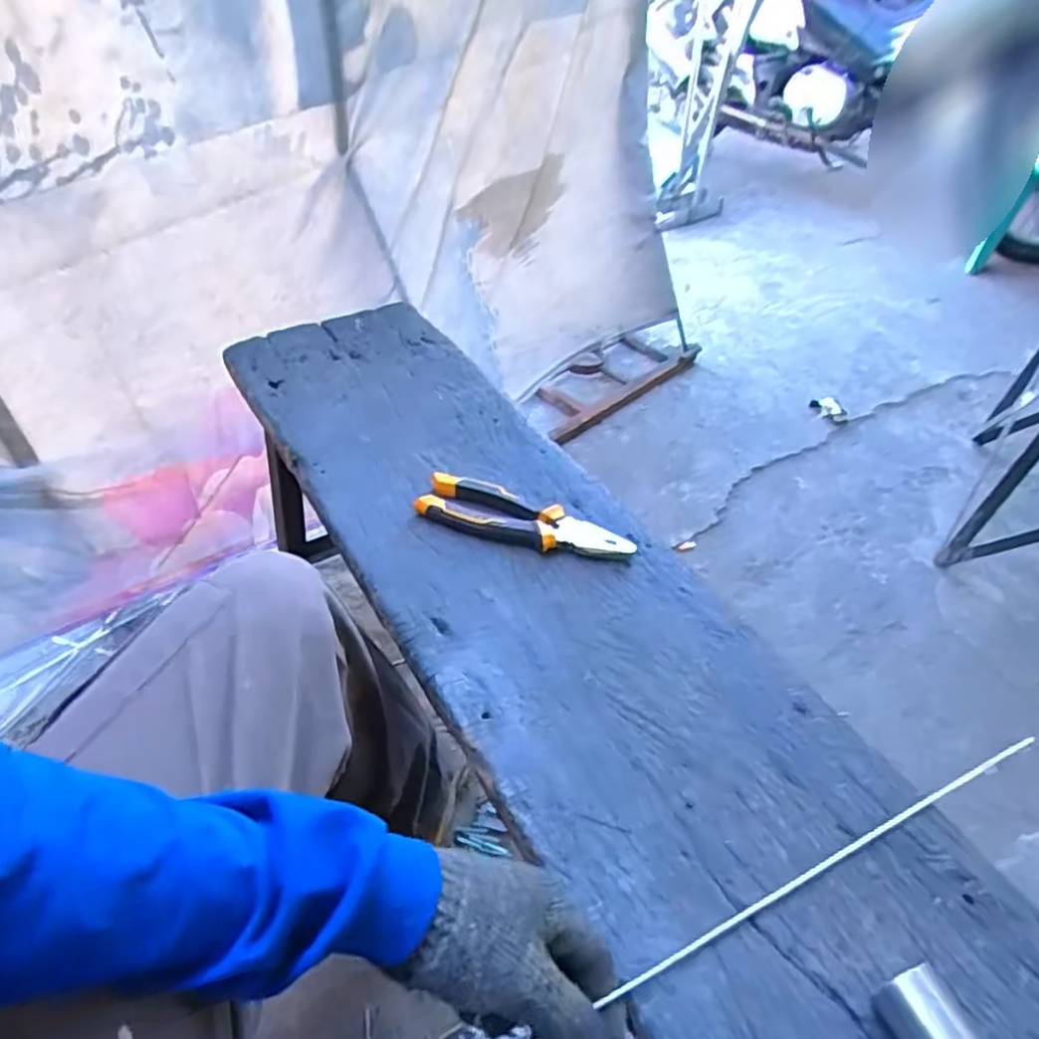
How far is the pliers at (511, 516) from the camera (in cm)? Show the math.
Opposite edges: (426, 494), (633, 555)
True span across the line of sight ≈ 19.3 cm
Span in pixels = √((633 − 426)² + (555 − 494)²) = 216 px
Focal length ≈ 690 px
Depth = focal length × true span / span in pixels = 690 × 19.3 / 216 = 61.7 cm
